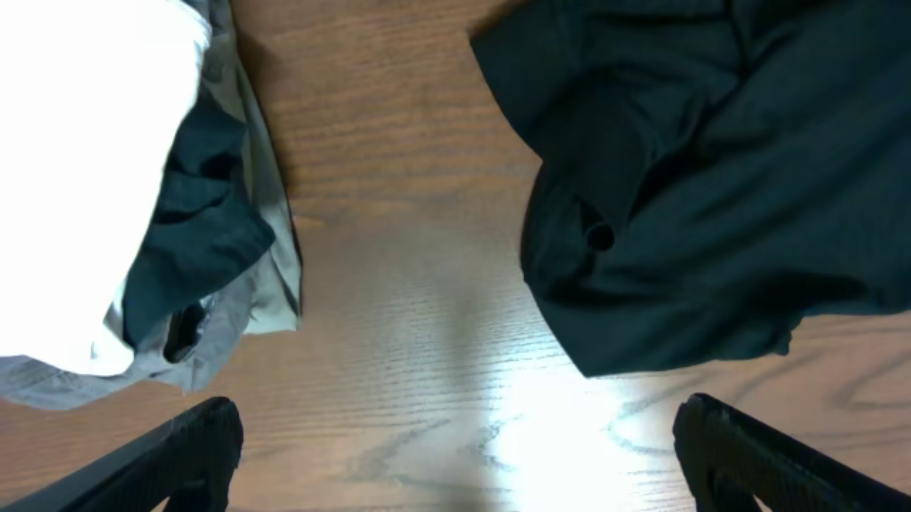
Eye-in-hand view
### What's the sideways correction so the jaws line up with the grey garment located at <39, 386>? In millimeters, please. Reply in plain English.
The sideways correction needed to align the end effector with the grey garment located at <39, 386> is 286 mm to the left.

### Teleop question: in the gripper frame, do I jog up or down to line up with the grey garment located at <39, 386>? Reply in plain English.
For pointing at the grey garment located at <39, 386>, the required vertical shift in the gripper's own frame is down.

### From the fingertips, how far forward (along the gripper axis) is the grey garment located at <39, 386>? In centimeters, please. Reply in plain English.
Depth-wise, along the approach, the grey garment located at <39, 386> lies in front of the fingers by 17 cm.

